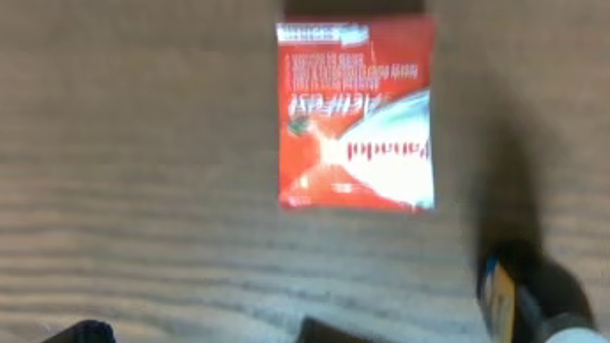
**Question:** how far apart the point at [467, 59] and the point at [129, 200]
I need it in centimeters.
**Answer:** Approx. 18.3 cm

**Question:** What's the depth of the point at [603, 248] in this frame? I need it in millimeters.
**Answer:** Approx. 280 mm

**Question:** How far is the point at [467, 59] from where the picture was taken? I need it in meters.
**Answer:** Approx. 0.275 m

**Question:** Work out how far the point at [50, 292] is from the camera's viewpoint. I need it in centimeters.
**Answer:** Approx. 31.1 cm

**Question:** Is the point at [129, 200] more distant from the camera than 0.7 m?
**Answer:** No

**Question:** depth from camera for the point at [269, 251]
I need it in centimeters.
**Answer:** Approx. 29.7 cm

